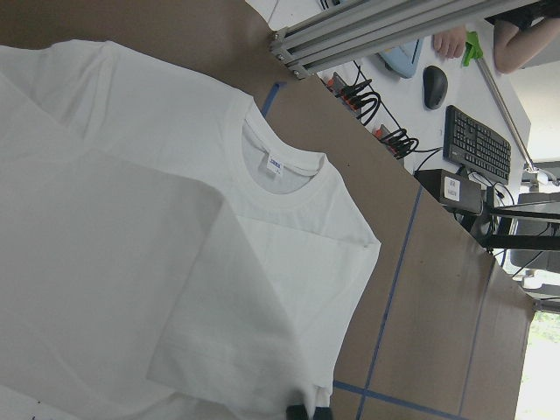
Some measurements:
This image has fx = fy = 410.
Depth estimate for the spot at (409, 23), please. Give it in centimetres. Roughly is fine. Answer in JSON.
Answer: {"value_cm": 43}
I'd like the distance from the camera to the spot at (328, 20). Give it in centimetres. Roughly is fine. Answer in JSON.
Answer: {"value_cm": 47}
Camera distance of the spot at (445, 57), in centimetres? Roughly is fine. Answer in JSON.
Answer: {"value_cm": 108}
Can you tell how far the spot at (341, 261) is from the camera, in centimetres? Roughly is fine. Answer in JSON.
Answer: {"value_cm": 64}
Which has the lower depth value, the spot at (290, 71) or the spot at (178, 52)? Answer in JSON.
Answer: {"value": "spot at (178, 52)"}
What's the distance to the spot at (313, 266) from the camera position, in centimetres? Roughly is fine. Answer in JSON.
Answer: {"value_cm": 60}
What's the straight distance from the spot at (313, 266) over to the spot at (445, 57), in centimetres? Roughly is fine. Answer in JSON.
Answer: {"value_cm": 79}
